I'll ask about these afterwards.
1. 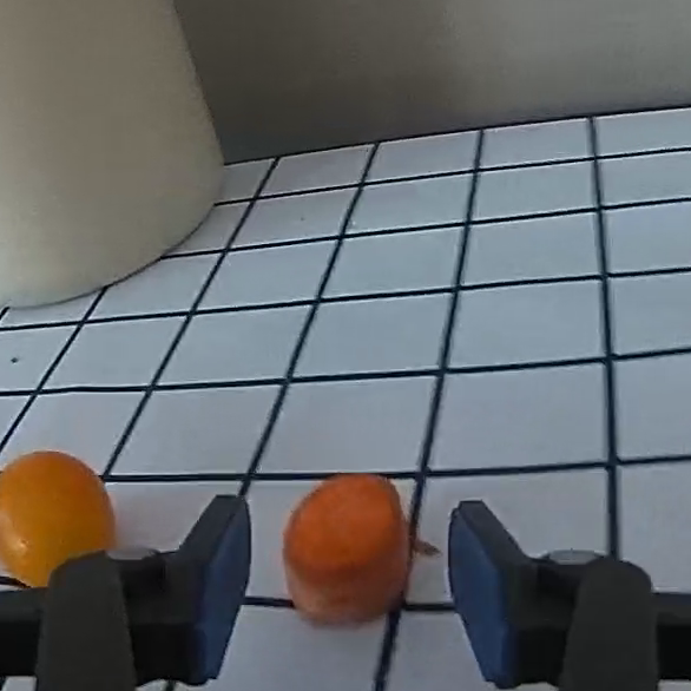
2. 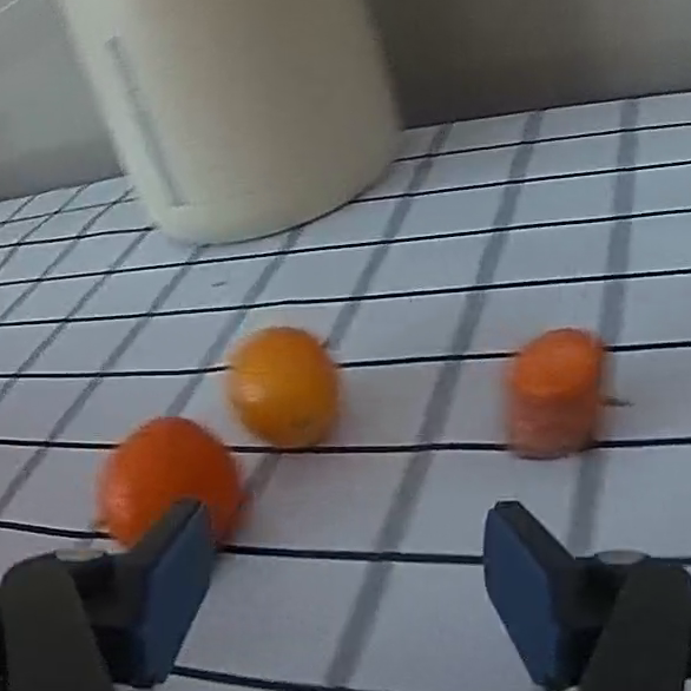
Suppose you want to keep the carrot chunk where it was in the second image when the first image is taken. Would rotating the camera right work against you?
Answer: yes
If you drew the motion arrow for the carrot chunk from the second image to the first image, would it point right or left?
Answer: left
